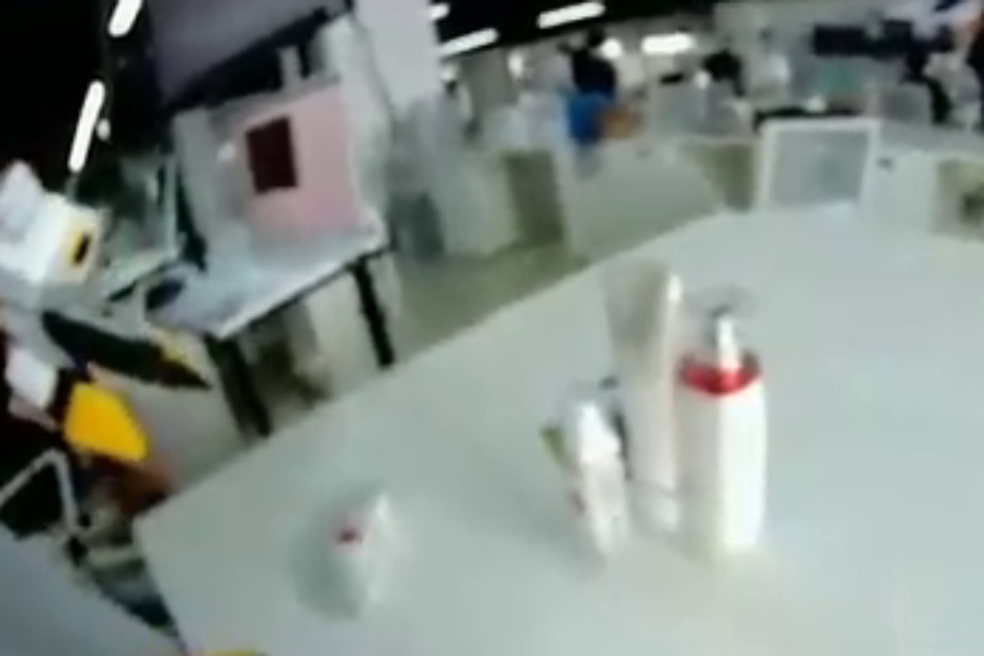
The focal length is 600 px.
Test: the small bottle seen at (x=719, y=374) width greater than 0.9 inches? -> Yes
